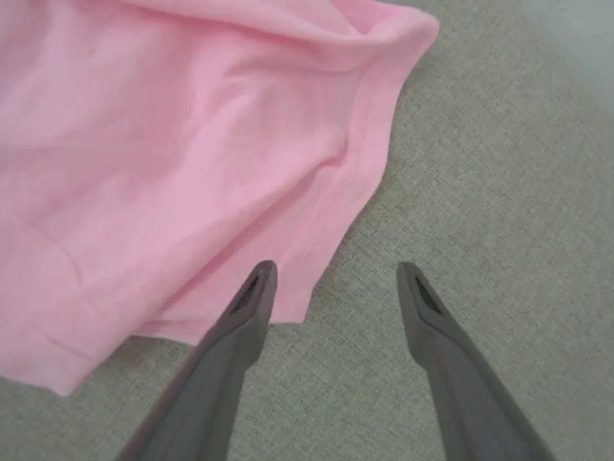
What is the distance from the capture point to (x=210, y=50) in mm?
138

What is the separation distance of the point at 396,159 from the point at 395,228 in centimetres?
3.6

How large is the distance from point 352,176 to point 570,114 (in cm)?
15.0

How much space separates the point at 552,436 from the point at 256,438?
176mm

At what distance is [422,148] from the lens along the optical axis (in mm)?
164

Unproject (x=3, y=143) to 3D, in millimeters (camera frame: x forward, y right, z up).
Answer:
(127, -116, 34)

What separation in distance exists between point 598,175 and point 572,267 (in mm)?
61

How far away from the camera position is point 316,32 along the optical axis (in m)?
0.13

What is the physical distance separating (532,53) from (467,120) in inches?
2.56

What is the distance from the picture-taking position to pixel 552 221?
174mm

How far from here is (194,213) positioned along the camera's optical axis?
0.13m

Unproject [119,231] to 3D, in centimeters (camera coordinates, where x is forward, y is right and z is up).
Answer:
(13.4, -7.5, 0.0)

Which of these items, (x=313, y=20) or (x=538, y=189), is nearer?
(x=313, y=20)

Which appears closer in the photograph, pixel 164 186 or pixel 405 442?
pixel 164 186

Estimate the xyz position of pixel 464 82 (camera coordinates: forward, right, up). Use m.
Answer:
(0.168, 0.088, 0.083)

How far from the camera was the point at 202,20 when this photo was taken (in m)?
0.14

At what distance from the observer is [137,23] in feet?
0.45

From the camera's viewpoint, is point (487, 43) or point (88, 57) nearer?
point (88, 57)

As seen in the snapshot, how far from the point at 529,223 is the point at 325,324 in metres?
0.13

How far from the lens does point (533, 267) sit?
0.562 feet

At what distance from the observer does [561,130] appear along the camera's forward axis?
0.17 meters
